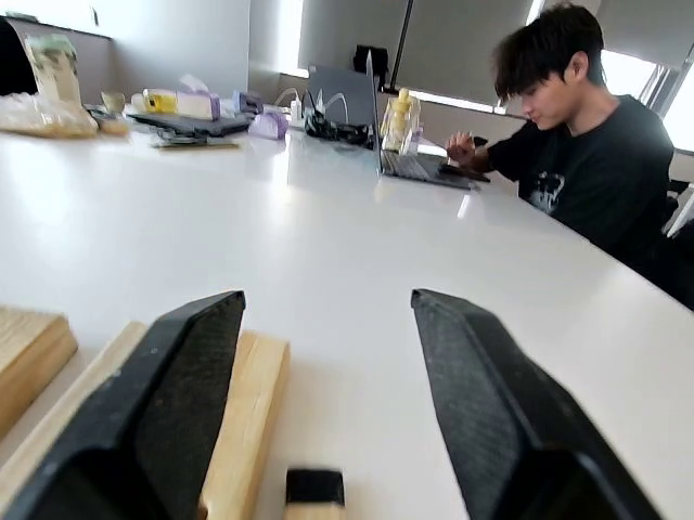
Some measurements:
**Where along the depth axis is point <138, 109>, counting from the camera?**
approx. 82.7 cm

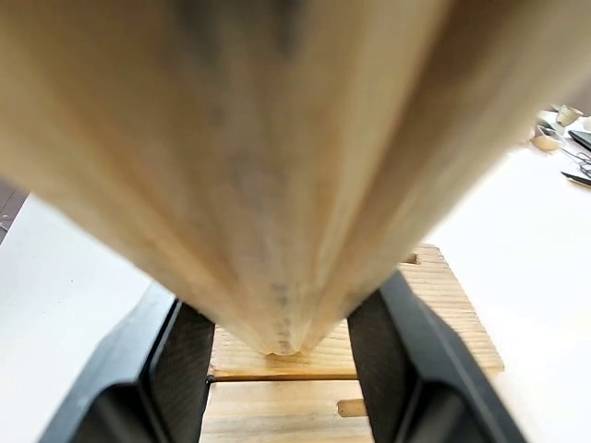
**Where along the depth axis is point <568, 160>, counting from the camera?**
approx. 47.2 cm

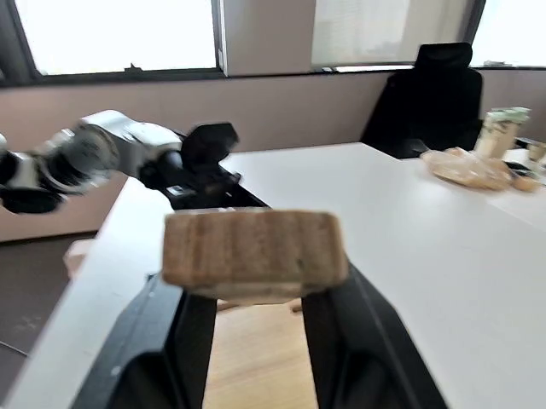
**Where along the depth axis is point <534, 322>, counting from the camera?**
approx. 27.7 cm

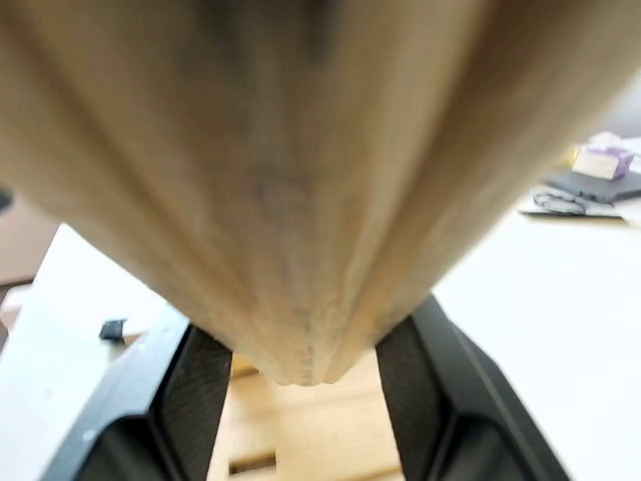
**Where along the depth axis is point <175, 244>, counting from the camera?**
approx. 5.2 cm

